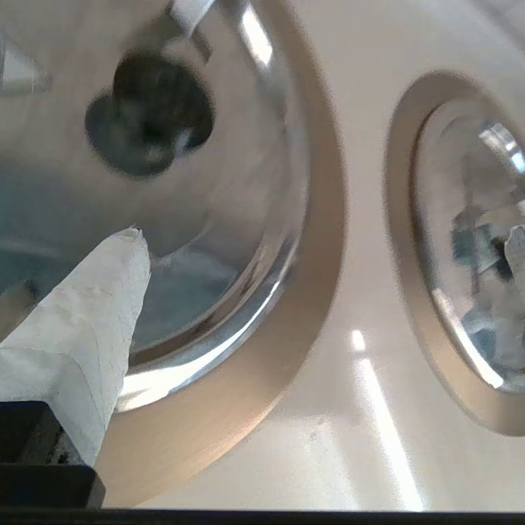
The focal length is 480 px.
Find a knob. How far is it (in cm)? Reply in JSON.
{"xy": [149, 117], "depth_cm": 21.5}
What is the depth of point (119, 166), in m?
0.204
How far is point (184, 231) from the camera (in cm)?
21.9
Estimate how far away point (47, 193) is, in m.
0.182
